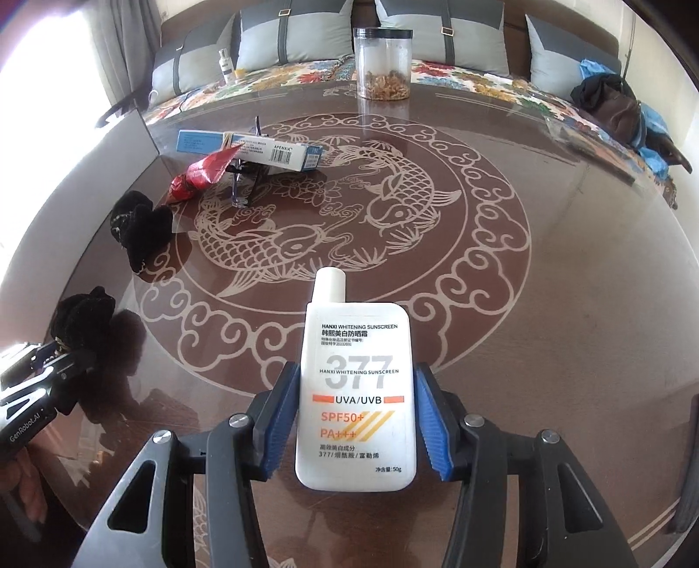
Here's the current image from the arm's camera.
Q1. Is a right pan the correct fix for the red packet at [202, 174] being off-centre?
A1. no

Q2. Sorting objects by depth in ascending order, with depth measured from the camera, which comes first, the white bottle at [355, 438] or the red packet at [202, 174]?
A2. the white bottle

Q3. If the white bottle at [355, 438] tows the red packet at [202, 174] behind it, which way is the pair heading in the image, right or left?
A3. right

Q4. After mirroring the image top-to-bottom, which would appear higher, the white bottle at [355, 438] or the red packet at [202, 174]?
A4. the white bottle

